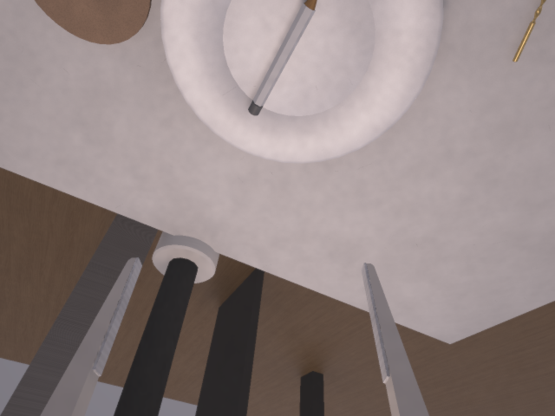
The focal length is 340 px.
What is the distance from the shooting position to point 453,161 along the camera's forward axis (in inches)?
13.77

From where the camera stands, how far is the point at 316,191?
1.287ft

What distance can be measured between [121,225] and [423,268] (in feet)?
4.497

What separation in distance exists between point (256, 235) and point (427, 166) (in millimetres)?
225

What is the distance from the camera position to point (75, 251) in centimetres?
210.2

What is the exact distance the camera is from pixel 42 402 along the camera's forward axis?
1.024 metres

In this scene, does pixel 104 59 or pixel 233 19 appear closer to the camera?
pixel 233 19

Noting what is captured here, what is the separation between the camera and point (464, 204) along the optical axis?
0.389 m

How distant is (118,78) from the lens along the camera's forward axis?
31.4 centimetres

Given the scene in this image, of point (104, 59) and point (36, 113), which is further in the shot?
point (36, 113)

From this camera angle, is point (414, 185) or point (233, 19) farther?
point (414, 185)

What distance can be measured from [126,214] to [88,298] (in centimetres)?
101.6

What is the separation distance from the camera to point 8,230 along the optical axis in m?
2.000

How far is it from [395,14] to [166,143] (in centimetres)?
24.3

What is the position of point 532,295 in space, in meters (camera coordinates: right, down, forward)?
(0.376, 0.130, 0.503)

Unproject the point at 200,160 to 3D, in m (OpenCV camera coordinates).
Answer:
(-0.084, -0.052, 0.373)

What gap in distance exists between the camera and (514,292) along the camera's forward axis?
0.500 metres

